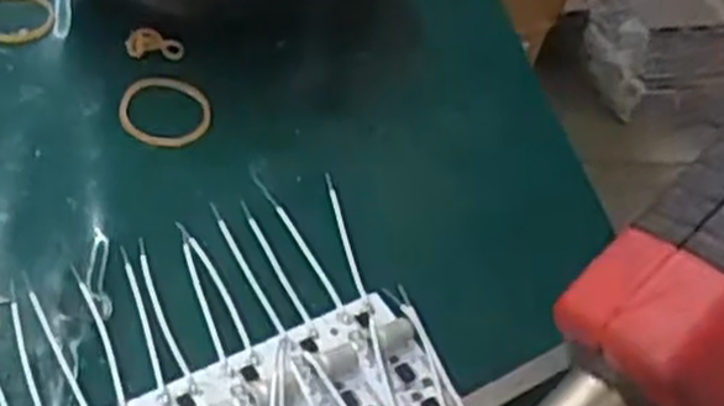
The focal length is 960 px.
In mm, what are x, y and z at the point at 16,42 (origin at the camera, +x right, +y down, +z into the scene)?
(-121, -56, 326)

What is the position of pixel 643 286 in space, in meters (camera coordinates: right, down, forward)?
(0.047, 0.014, 0.169)

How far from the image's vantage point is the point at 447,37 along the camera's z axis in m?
0.382

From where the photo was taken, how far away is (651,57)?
4.948 ft

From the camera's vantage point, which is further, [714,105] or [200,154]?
[714,105]

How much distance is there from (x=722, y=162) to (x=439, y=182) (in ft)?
0.468

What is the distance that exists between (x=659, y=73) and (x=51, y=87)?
133.8cm

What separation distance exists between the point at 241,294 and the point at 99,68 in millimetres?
115

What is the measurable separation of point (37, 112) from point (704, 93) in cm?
139.7

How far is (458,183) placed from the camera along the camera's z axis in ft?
1.044

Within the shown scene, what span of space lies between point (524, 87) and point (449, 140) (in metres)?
0.046

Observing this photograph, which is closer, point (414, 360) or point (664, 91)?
point (414, 360)

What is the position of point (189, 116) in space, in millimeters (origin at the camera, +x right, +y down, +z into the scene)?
(-56, -28, 311)

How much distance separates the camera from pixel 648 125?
5.094ft

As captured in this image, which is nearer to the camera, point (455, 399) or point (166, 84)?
point (455, 399)

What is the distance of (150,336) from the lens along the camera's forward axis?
237mm

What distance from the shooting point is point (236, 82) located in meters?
0.333

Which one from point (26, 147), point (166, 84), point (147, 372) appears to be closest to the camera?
point (147, 372)

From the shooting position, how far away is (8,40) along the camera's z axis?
327mm

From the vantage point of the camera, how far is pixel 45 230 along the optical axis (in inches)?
10.49

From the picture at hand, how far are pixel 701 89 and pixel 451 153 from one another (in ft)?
4.316

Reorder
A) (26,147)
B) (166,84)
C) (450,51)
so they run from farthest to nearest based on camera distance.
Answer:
(450,51) > (166,84) > (26,147)

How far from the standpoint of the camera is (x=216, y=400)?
231mm
